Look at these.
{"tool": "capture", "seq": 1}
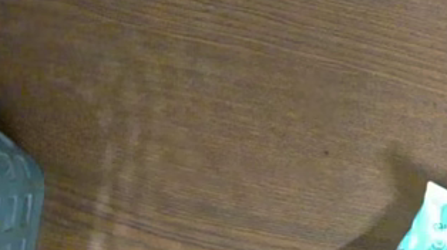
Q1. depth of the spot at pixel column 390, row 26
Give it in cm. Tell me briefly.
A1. 37.6 centimetres from the camera.

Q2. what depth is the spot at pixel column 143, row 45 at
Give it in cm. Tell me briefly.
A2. About 39.5 centimetres.

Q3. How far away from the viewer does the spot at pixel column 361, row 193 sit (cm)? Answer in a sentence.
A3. I'd say 36.3 centimetres.

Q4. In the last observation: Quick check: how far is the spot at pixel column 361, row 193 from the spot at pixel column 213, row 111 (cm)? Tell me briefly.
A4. Straight line: 13.9 centimetres.

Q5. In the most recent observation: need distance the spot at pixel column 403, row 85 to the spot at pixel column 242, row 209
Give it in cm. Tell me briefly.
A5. approx 16.8 centimetres

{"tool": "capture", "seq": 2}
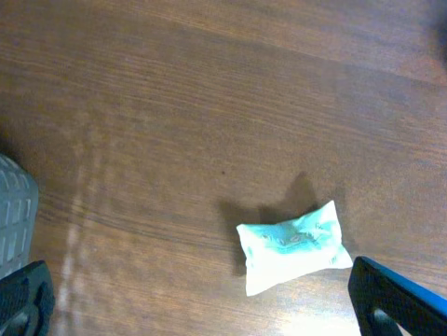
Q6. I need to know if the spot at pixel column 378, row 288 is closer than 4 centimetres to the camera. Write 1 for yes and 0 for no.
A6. 0

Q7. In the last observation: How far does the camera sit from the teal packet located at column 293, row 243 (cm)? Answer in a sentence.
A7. It's about 35.0 centimetres away.

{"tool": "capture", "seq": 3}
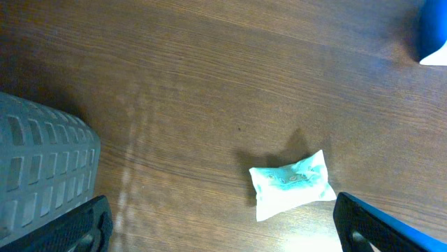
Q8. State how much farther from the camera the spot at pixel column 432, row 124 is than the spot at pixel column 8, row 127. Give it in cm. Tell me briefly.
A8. Estimated 22.3 centimetres.

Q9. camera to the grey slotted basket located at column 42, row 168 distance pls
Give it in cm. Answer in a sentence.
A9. It's 21.5 centimetres away.

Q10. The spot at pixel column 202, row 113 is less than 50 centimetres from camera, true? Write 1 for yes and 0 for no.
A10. 1

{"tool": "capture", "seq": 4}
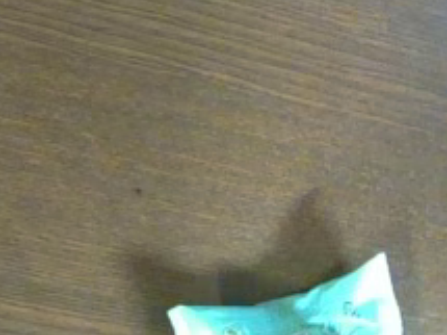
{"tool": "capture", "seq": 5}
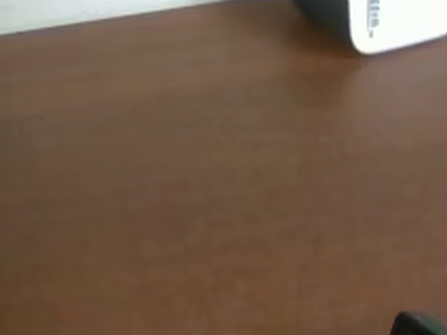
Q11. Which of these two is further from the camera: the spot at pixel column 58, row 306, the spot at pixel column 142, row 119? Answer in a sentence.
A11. It's the spot at pixel column 142, row 119.

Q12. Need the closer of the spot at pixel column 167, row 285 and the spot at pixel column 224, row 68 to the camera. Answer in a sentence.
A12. It looks like the spot at pixel column 167, row 285 is nearer.

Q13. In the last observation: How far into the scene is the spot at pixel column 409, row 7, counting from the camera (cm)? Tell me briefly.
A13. Depth: 52.6 centimetres.

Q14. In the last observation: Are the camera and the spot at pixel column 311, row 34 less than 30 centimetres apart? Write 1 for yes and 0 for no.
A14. 0

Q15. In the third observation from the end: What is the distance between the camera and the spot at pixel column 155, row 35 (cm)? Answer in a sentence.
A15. The spot at pixel column 155, row 35 sits about 38.1 centimetres away.

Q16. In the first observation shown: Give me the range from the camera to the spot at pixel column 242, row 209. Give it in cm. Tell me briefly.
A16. Close to 37.2 centimetres.

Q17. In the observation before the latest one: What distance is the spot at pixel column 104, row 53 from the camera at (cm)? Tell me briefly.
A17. 37.9 centimetres, roughly.

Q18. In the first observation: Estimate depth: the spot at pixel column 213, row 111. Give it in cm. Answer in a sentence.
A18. Its depth is about 38.3 centimetres.

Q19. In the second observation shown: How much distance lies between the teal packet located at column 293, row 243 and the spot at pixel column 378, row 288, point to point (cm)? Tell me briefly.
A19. Just about 27.8 centimetres.

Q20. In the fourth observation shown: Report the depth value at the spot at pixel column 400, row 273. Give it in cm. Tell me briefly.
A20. Roughly 41.1 centimetres.

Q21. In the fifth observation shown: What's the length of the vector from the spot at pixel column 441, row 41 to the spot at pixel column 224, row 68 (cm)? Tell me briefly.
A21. Best guess: 16.0 centimetres.

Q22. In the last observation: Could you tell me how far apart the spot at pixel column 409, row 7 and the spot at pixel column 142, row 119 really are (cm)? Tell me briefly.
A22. Around 21.0 centimetres.

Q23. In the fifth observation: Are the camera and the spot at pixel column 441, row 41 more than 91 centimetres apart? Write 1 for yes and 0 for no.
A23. 0

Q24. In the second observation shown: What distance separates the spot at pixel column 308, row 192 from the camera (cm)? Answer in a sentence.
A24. The camera is 39.2 centimetres from the spot at pixel column 308, row 192.

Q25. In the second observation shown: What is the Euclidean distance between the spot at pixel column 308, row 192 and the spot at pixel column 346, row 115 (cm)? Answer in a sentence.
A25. That's roughly 11.2 centimetres.

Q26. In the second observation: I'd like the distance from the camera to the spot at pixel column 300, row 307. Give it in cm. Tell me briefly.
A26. 38.2 centimetres from the camera.

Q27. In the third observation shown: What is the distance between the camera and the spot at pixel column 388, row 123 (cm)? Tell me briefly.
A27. 39.4 centimetres, roughly.

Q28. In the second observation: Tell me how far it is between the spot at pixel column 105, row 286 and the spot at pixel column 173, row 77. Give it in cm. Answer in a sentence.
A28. It comes to 27.0 centimetres.

